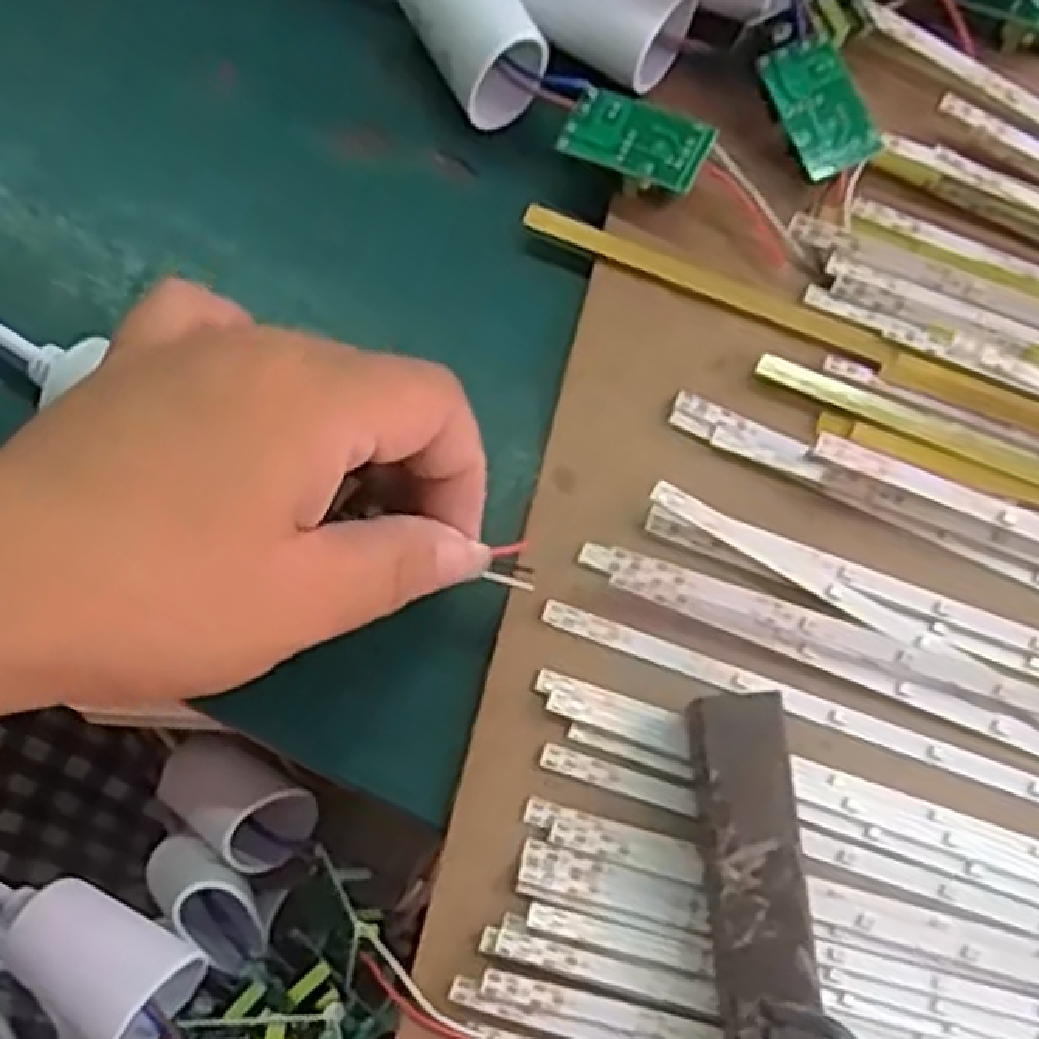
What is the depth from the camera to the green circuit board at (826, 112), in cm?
30.2
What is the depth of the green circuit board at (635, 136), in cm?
30.3
